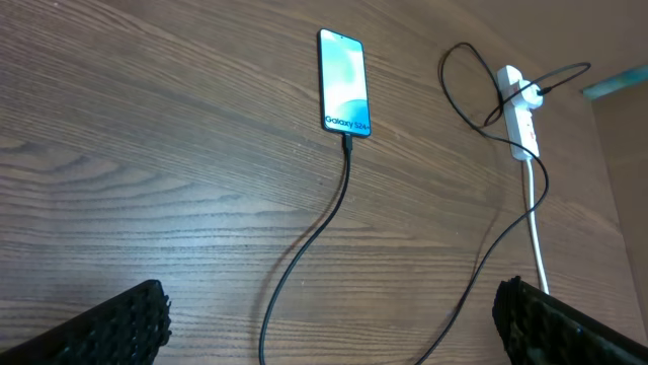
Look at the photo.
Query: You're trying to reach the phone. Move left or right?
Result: My answer: right.
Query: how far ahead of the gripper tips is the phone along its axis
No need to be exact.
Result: 41 cm from the fingertips.
